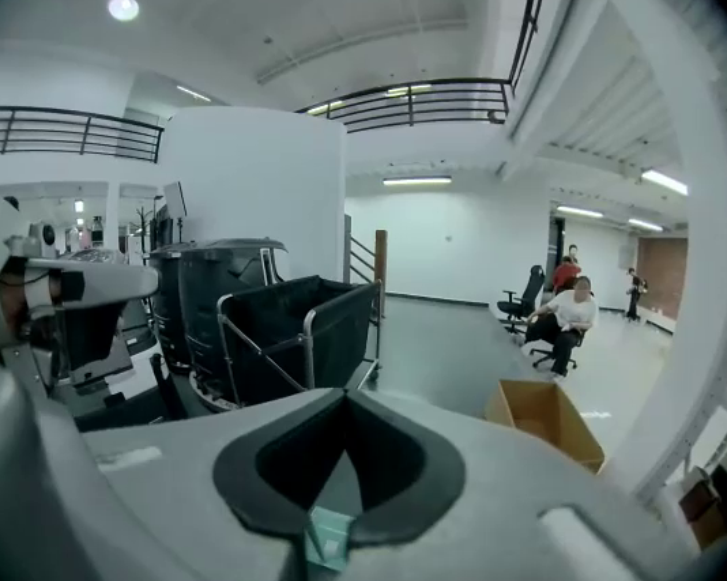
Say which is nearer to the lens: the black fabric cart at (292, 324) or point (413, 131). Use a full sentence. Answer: Between point (413, 131) and the black fabric cart at (292, 324), the nearer to the camera turns out to be the black fabric cart at (292, 324).
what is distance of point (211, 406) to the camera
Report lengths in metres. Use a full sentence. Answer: Looking through the camera, point (211, 406) is about 0.992 m away.
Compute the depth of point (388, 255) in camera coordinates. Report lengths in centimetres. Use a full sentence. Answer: Point (388, 255) is at a depth of 418.7 cm.
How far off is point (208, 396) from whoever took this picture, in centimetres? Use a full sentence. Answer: From the lens, point (208, 396) is about 102.2 cm away.
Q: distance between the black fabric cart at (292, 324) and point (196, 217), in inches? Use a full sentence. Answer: The direct distance between the black fabric cart at (292, 324) and point (196, 217) works out to 86.4 in.
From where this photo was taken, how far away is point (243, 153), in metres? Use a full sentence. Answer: Relative to the camera, point (243, 153) sits at a depth of 1.563 m.
